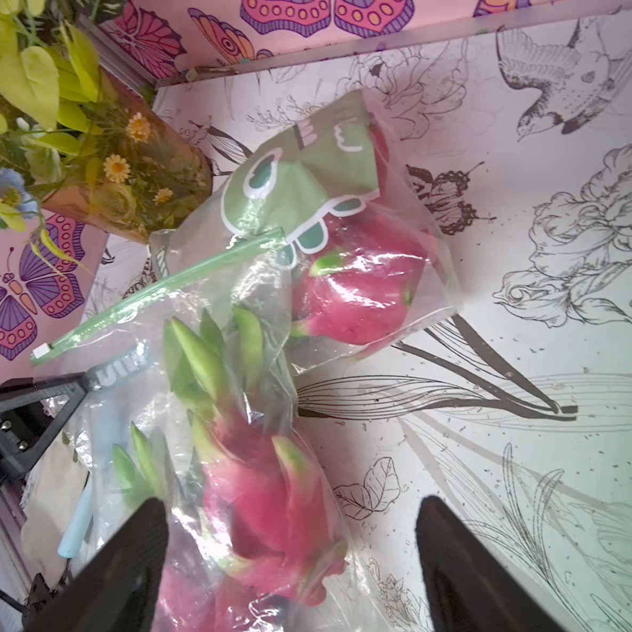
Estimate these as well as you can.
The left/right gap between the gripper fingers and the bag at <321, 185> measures 20 mm to the right.
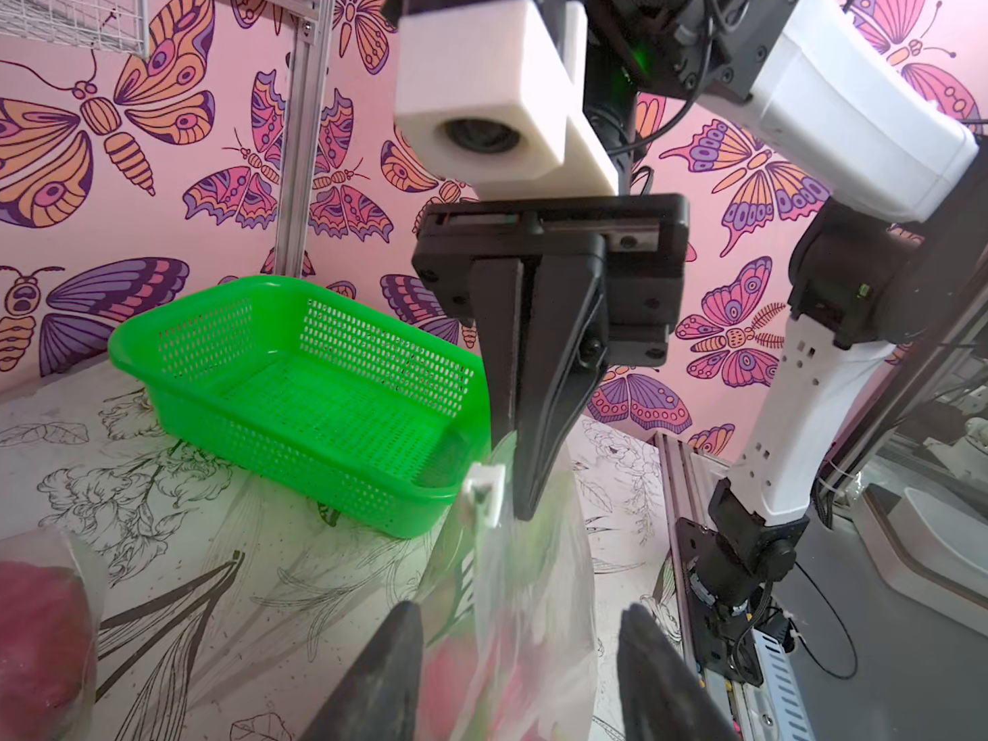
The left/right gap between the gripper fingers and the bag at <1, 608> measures 272 mm to the left.
